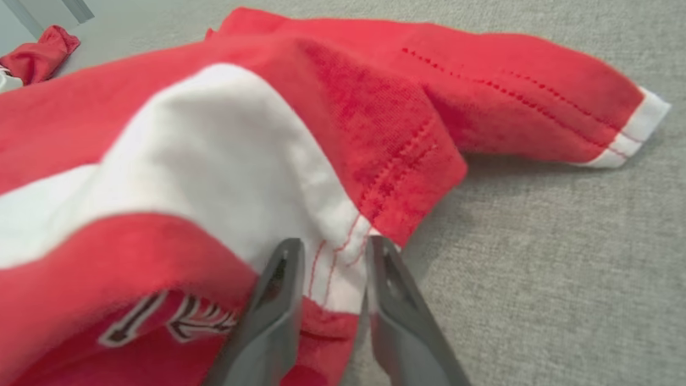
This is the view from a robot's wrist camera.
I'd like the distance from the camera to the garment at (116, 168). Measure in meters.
0.064 meters
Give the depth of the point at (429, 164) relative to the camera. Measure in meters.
0.105 meters
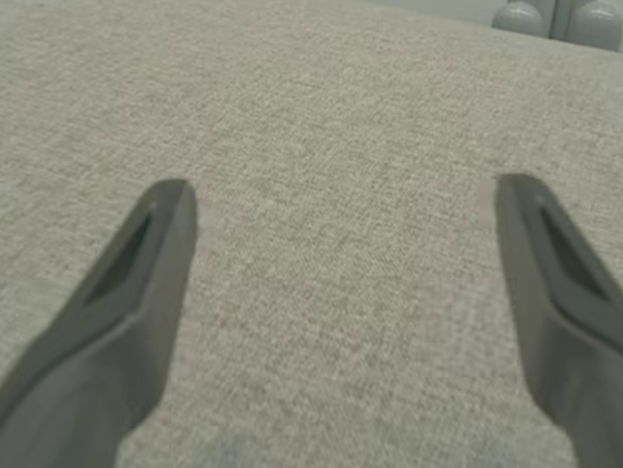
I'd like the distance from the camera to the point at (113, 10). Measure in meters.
0.265 meters
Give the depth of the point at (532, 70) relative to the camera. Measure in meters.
0.237 meters
